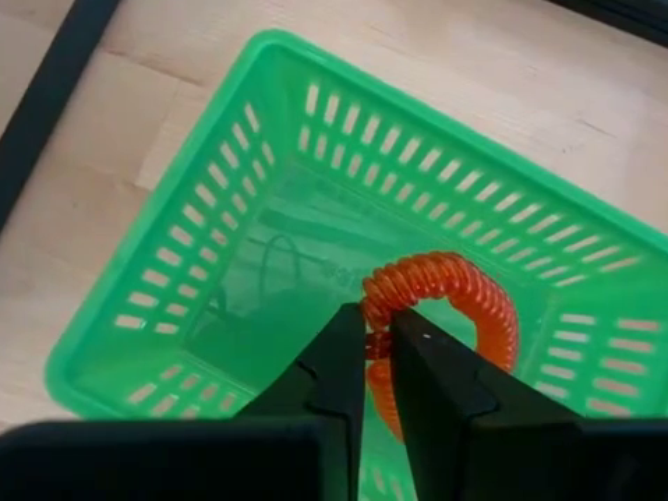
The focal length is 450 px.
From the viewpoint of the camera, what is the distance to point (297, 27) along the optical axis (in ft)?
0.635

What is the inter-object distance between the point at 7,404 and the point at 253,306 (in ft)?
0.298

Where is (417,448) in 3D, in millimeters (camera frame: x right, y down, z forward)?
(16, 37, 84)

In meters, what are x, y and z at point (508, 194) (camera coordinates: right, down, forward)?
(0.054, -0.017, 0.141)

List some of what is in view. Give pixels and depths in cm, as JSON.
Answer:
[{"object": "green bin", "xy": [195, 250], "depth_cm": 14.8}]

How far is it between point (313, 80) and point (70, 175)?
105 mm

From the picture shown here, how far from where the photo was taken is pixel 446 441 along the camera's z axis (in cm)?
6.9

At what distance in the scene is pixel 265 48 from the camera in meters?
0.126

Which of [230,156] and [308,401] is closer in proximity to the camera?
[308,401]

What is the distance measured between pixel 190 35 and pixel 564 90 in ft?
0.539

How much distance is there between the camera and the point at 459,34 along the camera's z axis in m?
0.201

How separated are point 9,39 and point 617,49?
26.2 cm

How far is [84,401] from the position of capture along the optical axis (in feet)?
0.357

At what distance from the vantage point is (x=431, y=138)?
0.135 m

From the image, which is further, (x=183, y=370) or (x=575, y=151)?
(x=575, y=151)

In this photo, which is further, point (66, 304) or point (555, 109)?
point (555, 109)

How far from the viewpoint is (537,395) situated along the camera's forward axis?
0.064 metres

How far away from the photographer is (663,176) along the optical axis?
19.8cm
